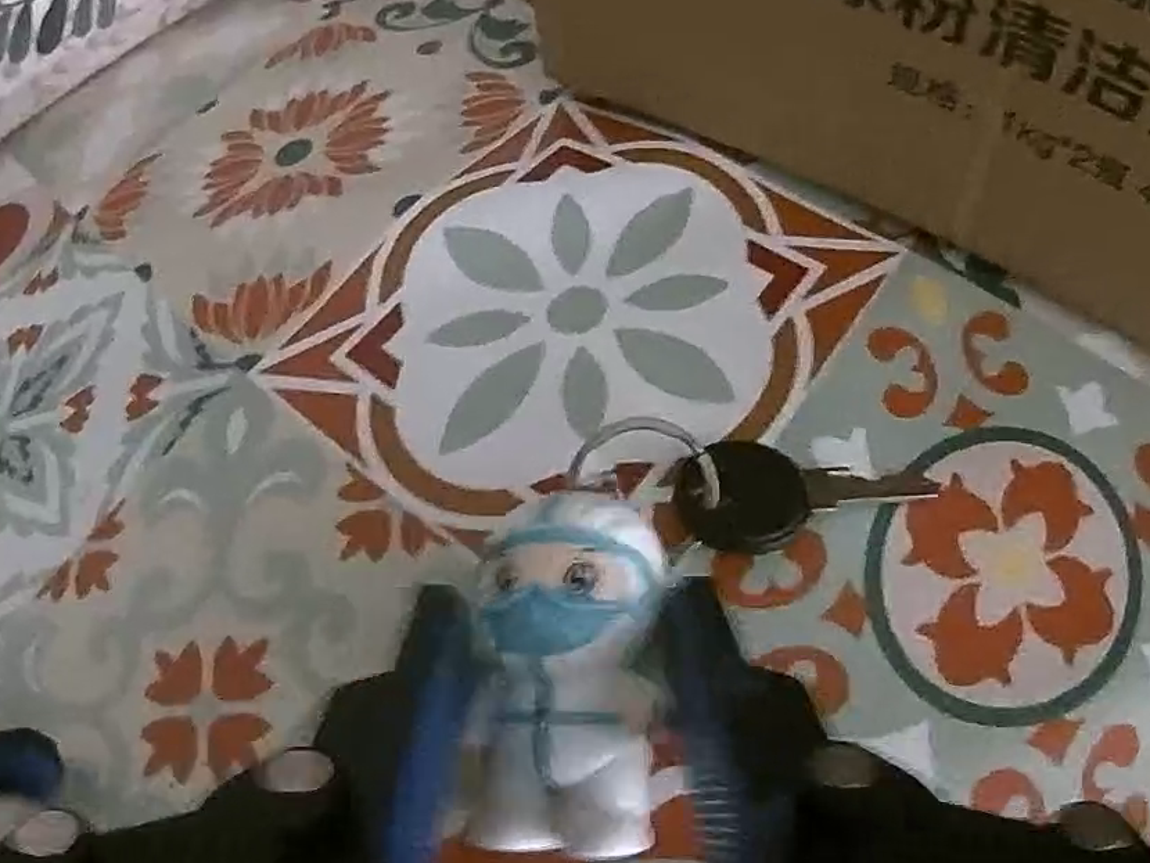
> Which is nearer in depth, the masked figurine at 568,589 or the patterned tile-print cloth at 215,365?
The masked figurine is in front.
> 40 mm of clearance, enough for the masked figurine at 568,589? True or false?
true
